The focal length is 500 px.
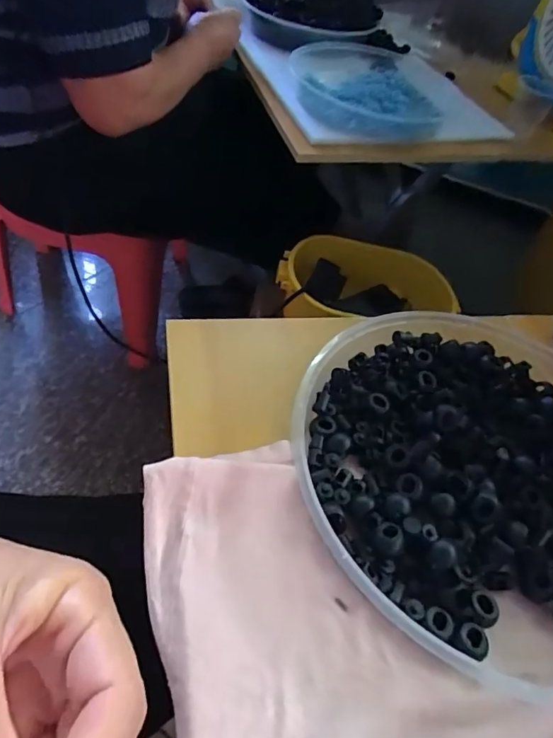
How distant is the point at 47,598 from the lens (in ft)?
0.525

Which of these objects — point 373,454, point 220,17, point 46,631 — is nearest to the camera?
point 46,631

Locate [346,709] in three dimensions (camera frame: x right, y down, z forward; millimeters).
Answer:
(32, 154, 240)

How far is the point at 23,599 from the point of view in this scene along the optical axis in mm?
156

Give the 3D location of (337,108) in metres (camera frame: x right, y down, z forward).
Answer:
(0.077, -0.330, 0.621)

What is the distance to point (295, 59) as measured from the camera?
0.710m

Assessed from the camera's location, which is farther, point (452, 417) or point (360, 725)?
point (452, 417)

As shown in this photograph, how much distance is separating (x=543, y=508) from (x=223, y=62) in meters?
0.655

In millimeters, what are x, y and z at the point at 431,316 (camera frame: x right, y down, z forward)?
(115, -40, 378)

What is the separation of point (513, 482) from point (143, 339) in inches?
27.74

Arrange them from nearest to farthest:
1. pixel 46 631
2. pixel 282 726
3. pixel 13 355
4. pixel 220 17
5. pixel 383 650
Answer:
pixel 46 631, pixel 282 726, pixel 383 650, pixel 220 17, pixel 13 355

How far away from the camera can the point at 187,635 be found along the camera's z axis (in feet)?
0.813

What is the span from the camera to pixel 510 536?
28.8 cm

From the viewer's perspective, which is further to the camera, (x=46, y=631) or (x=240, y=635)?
(x=240, y=635)

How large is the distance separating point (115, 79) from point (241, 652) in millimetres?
522

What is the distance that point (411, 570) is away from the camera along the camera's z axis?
0.277 metres

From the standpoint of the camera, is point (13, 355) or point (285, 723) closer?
point (285, 723)

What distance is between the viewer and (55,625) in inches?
6.28

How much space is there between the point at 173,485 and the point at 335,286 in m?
0.503

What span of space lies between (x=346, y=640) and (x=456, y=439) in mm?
143

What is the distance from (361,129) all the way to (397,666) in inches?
23.30

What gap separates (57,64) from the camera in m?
0.490

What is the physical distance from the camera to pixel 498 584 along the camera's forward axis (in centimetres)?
29.1
